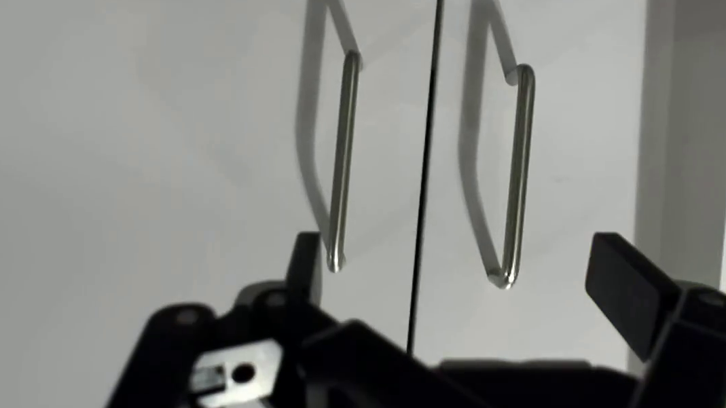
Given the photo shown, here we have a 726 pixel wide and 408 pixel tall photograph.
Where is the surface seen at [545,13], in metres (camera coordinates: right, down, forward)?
(0.095, -0.100, 0.259)

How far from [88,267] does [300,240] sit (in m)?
0.166

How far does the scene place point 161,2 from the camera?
0.256 metres

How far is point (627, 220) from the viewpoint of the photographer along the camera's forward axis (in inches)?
10.07

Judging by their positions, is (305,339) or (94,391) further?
(94,391)

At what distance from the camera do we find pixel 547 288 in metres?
0.258

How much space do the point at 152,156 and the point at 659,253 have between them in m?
0.265

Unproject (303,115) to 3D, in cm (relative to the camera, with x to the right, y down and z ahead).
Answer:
(-3.1, -4.7, 25.9)

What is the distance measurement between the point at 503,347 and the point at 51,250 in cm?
23.9

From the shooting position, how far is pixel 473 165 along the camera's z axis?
10.29 inches

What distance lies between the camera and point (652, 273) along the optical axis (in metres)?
0.129

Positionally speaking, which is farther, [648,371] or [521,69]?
[521,69]

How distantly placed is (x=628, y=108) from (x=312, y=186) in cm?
16.7

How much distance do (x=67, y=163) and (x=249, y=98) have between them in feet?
0.325

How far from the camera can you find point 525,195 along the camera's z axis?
0.236m

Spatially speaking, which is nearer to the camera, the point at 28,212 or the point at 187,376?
the point at 187,376

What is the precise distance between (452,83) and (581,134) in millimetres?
71

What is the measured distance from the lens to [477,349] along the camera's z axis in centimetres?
26.0

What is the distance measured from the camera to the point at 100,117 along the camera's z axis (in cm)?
25.5

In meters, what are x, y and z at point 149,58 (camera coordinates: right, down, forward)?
(-0.110, -0.076, 0.256)

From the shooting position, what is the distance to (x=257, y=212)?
10.20 inches
